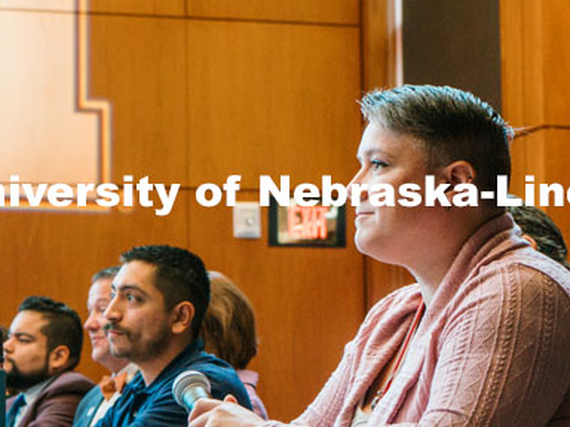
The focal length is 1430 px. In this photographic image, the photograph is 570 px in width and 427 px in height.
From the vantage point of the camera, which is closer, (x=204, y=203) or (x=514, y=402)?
(x=514, y=402)

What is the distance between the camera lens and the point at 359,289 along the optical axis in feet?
21.6

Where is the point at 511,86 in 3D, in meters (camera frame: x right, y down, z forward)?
(0.87, -0.49, 5.47)

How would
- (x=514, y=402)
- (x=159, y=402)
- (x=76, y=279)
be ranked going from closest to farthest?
(x=514, y=402) → (x=159, y=402) → (x=76, y=279)

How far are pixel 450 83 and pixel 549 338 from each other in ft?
13.6

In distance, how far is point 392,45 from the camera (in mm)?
6587

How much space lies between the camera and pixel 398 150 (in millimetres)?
2123

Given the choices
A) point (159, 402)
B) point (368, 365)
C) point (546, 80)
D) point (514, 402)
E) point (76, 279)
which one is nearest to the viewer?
point (514, 402)

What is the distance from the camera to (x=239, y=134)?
645 cm

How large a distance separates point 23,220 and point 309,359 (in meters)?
1.43

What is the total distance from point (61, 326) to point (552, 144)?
1.92 m

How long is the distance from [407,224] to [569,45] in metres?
3.42

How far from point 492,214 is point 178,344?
126cm

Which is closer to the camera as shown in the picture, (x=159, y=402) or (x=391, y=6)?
(x=159, y=402)

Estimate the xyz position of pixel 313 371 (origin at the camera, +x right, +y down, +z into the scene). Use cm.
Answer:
(13, 72, 648)

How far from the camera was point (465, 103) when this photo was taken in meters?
2.15

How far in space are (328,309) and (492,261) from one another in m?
4.53

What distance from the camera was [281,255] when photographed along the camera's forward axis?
254 inches

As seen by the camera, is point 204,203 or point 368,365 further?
point 204,203

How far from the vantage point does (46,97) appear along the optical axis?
6.24 metres

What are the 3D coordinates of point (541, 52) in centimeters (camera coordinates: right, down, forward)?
(95, -60, 528)

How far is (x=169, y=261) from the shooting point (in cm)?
321

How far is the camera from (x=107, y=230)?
6.26 meters
